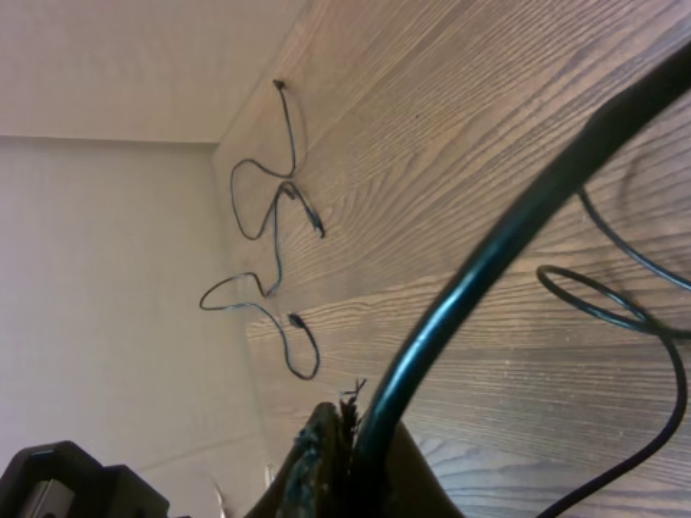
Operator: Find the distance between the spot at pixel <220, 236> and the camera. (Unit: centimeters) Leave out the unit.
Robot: 101.3
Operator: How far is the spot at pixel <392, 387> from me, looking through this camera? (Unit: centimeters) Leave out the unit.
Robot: 7.1
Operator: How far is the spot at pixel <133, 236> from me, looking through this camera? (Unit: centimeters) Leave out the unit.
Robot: 92.5
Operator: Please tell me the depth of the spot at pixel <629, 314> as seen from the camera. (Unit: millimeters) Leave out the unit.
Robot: 289
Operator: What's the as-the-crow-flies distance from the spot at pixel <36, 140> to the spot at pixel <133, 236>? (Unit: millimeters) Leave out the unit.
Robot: 228
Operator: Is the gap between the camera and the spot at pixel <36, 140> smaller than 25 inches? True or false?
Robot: false
